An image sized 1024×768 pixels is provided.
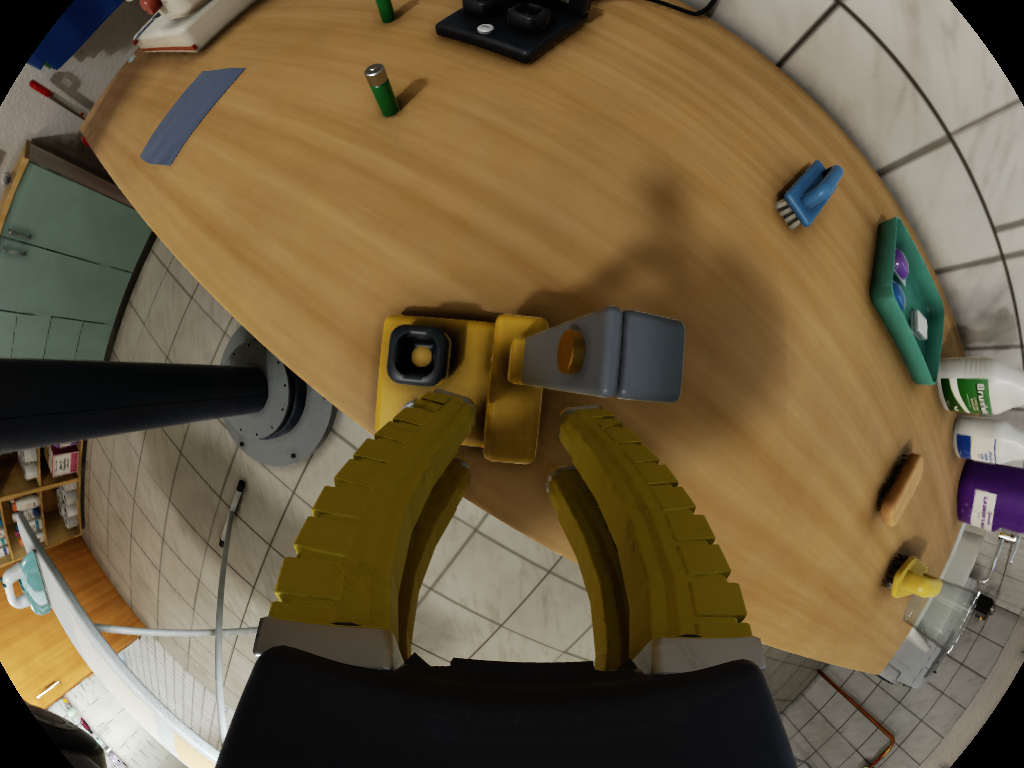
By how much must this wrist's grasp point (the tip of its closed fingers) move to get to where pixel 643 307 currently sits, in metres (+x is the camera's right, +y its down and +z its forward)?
(0.084, -0.077, 0.068)

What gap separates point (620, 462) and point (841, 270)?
333mm

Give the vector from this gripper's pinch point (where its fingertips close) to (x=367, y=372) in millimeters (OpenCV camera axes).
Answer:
(-91, -35, 62)

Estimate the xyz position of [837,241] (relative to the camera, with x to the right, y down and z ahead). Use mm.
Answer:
(320, -140, 218)

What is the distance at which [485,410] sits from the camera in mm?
190

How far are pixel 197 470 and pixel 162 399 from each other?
0.88 m

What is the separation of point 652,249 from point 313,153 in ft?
0.87

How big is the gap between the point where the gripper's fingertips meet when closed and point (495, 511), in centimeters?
8.5

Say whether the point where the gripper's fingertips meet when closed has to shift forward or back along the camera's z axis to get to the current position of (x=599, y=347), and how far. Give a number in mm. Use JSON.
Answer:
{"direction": "back", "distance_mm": 78}

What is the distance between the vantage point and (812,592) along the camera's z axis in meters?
0.23

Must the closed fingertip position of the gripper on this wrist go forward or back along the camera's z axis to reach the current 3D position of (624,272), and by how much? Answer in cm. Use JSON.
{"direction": "forward", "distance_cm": 6.7}

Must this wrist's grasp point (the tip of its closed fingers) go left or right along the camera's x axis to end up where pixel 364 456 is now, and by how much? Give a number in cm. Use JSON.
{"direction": "left", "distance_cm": 4.2}

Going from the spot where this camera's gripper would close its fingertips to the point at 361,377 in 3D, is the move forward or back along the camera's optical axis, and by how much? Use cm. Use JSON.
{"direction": "forward", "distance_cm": 6.2}

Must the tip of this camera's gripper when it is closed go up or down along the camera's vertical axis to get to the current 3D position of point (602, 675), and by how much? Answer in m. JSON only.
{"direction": "down", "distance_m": 0.021}

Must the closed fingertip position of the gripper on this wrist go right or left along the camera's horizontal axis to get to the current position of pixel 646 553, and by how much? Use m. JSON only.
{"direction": "right", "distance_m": 0.031}

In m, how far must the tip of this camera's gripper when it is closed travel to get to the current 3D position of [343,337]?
0.14

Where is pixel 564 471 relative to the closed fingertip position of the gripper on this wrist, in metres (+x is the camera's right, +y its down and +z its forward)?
(0.022, 0.010, 0.003)

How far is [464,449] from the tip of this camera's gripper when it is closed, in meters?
0.07

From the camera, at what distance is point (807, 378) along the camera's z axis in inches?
8.58

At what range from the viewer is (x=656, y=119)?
0.688 ft
